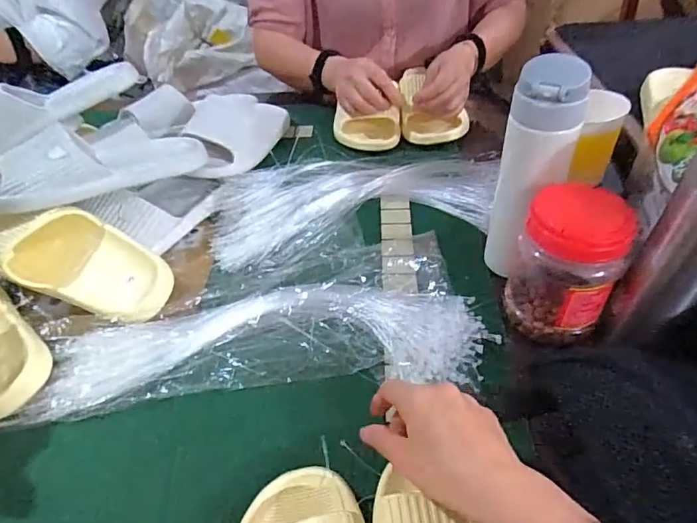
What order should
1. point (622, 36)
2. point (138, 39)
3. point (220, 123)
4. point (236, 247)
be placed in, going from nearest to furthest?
point (236, 247) → point (220, 123) → point (622, 36) → point (138, 39)

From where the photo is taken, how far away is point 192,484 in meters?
0.39

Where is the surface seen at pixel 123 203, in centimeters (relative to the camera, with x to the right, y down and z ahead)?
(-26.5, -6.9, 57.6)

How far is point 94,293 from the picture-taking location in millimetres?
508

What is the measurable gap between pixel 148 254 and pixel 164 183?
16.5 cm

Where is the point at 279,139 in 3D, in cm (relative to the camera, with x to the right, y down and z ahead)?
(-10.9, -19.3, 77.2)

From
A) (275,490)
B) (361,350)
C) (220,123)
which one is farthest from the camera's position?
(220,123)

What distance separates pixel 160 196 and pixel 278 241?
7.26 inches

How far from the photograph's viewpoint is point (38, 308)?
0.53 metres

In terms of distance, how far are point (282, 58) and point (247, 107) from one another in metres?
0.21

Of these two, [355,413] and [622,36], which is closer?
[355,413]

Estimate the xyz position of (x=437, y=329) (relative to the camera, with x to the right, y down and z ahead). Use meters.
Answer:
(0.085, 0.065, 0.464)

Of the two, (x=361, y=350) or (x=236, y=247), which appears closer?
(x=361, y=350)

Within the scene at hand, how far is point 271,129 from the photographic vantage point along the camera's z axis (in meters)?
0.74

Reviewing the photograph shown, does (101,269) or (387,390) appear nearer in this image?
(387,390)

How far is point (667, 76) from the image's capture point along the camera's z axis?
56.0 cm

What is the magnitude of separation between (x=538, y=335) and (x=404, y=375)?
13.7cm

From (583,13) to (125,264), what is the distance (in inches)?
69.75

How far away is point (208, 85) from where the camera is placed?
81.49 inches

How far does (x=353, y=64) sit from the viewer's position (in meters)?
0.72

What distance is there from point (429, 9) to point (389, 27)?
0.07 m

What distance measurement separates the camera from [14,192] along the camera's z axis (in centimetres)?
50.9

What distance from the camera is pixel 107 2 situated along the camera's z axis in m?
2.29
